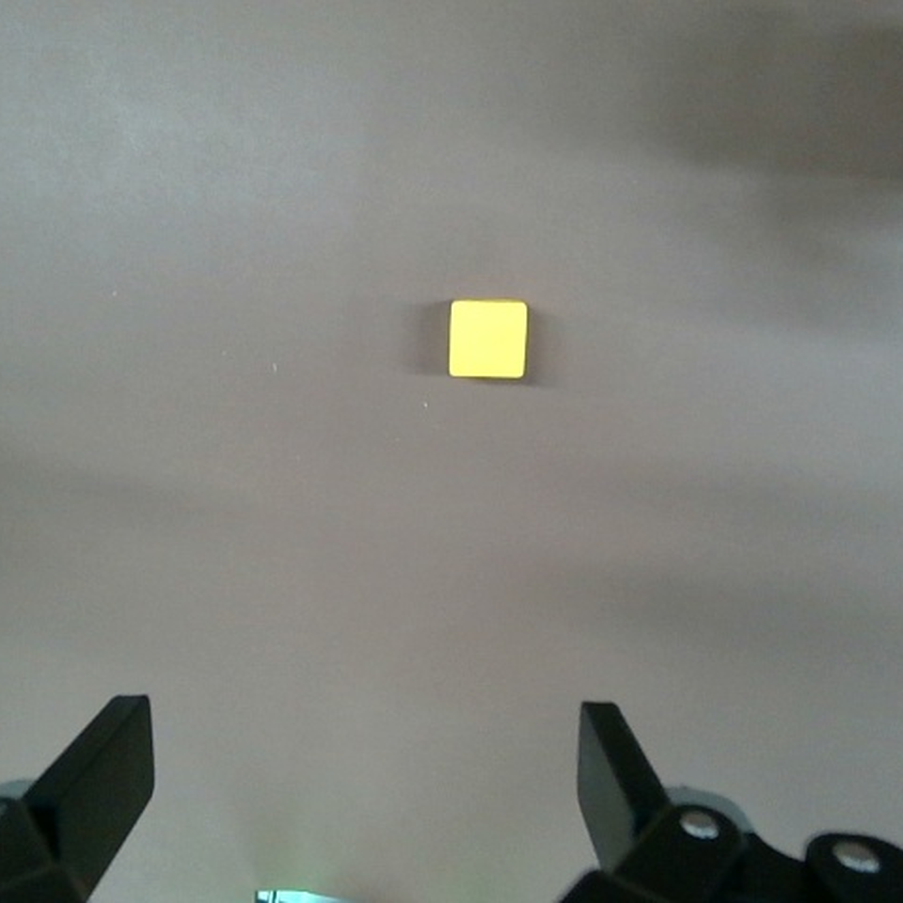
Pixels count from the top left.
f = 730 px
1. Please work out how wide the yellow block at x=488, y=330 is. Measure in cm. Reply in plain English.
For the yellow block at x=488, y=330, the width is 4.9 cm.
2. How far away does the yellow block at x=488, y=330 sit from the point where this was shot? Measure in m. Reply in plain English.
The yellow block at x=488, y=330 lies at roughly 0.476 m from the camera.
